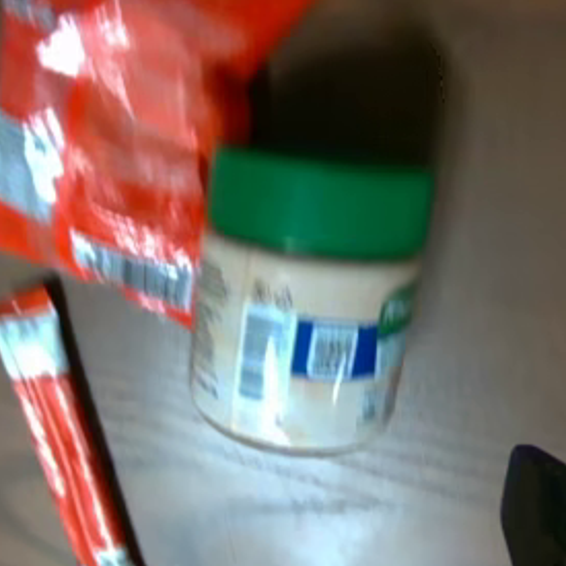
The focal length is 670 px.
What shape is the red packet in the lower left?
It is long and narrow, like a stick.
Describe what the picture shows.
A jar with a green lid sits on a greyish surface beside a shiny red bag and a slim red packet, with part of a dark object at the right edge.
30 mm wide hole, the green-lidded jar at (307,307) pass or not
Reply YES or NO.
NO
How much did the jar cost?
I can't tell the jar's price from this photo.
